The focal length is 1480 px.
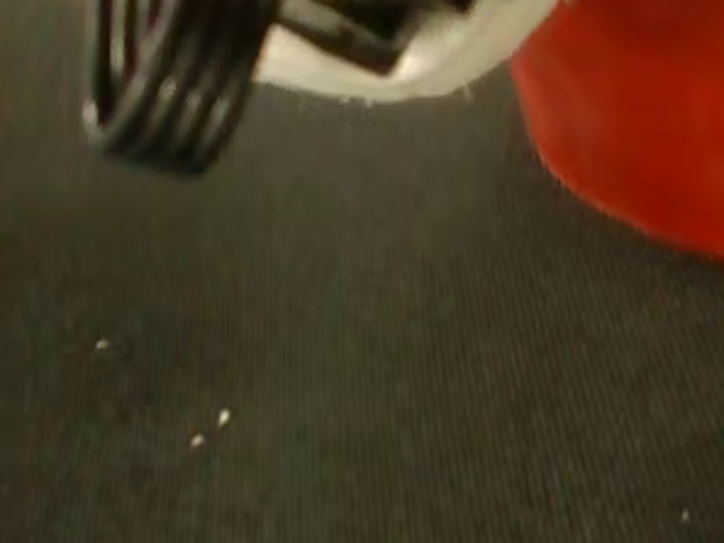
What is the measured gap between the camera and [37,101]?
0.22 m

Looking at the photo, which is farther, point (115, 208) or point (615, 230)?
point (115, 208)

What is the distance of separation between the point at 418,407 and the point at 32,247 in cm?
6.8

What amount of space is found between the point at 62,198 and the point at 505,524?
9.3 cm

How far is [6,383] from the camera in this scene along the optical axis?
16.3 centimetres

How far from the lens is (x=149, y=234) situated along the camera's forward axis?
17.9 cm

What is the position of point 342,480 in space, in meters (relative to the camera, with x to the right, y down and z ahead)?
(-0.002, 0.019, 0.133)

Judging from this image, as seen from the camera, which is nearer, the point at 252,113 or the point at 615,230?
the point at 615,230

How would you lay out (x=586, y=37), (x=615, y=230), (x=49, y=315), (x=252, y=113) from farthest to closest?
1. (x=252, y=113)
2. (x=49, y=315)
3. (x=615, y=230)
4. (x=586, y=37)

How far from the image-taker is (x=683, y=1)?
11.4 centimetres

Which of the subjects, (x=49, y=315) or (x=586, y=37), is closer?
(x=586, y=37)

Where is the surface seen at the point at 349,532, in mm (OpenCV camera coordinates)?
(-1, 23, 128)

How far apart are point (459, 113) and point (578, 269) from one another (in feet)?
0.12

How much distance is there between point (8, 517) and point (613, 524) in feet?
0.20

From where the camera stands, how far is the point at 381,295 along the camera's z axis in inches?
6.07

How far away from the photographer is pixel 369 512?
129mm

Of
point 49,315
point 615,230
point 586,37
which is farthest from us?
point 49,315

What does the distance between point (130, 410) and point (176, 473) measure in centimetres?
1.3

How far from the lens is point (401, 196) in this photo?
0.553 feet

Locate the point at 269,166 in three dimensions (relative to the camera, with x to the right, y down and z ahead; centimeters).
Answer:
(-1.1, -1.3, 18.3)

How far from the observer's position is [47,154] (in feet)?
0.67

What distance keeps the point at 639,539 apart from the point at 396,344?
0.04m

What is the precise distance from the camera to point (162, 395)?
152mm
